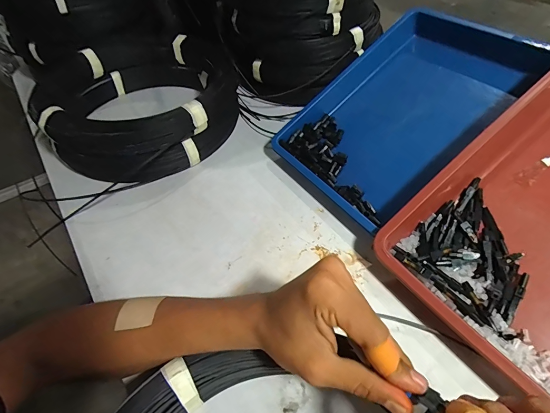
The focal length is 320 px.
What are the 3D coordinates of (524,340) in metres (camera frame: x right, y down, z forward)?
(0.237, 0.127, 0.309)

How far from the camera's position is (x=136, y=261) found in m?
0.399

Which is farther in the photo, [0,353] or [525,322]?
[525,322]

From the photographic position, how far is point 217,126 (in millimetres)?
503

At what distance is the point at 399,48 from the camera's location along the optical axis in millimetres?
524

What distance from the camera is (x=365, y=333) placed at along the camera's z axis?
19.9cm

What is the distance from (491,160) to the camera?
389 mm

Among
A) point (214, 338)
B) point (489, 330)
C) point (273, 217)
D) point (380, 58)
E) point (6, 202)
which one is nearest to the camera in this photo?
point (214, 338)

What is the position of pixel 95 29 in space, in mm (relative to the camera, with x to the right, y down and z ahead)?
(-347, -342, 627)

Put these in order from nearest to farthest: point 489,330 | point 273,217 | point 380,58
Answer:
point 489,330, point 273,217, point 380,58

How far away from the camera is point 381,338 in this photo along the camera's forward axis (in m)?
0.196

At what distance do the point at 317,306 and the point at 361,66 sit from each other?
0.433 metres

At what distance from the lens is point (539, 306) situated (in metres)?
0.321

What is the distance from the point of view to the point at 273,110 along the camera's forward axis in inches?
24.90

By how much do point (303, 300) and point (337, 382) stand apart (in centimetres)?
5.6

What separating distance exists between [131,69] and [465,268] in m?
0.658

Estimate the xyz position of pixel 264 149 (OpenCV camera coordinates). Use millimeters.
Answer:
(-18, -94, 537)

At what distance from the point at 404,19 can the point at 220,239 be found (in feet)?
1.434

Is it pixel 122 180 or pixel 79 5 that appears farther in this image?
pixel 79 5

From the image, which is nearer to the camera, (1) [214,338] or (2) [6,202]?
(1) [214,338]

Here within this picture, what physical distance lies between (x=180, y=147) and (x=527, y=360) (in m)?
0.470

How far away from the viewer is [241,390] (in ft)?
0.988

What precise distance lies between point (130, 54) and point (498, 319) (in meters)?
0.703
